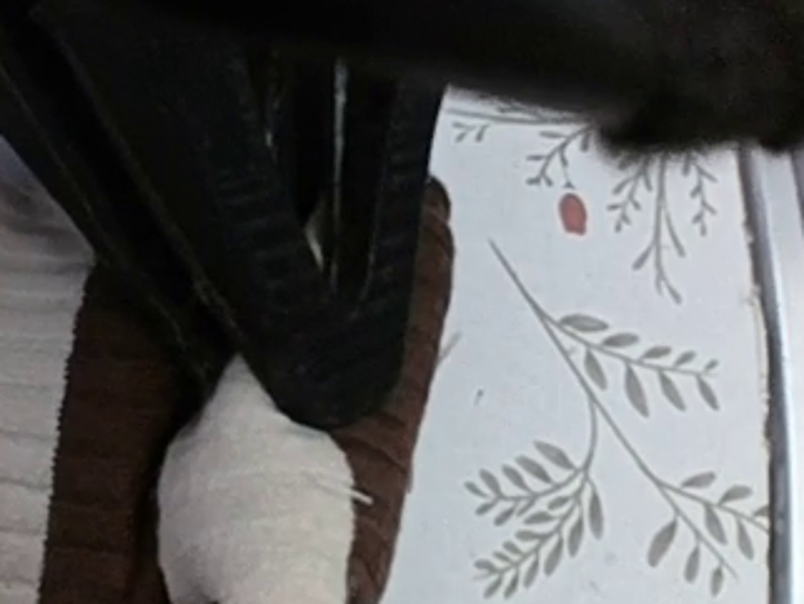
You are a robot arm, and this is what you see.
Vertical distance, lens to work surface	123 millimeters
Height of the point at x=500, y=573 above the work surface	0 millimeters
